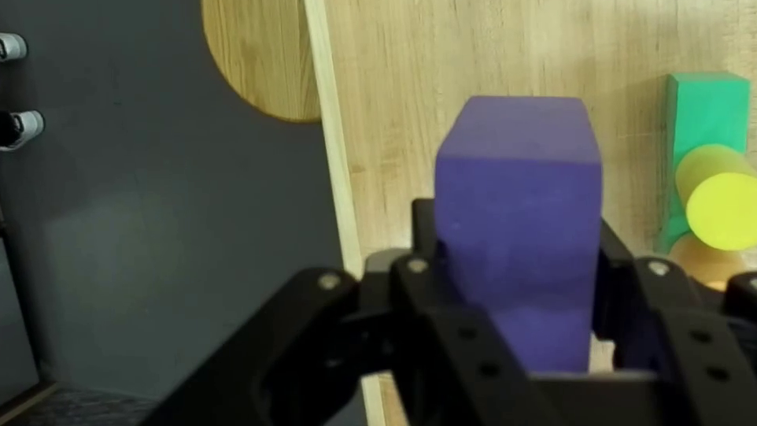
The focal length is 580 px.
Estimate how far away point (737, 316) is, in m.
0.117
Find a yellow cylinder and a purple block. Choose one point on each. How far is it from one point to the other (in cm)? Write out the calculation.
Yellow cylinder: pixel (729, 198), depth ≈ 27.1 cm
Purple block: pixel (519, 163), depth ≈ 13.5 cm
Gap across the image ≈ 12.7 cm
Depth gap = 27.1 - 13.5 = 13.6 cm
Total distance = √(gap across the image² + depth gap²) = √(12.7² + 13.6²) = 18.6 cm
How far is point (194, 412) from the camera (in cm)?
8.3
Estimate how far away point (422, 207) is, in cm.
15.8
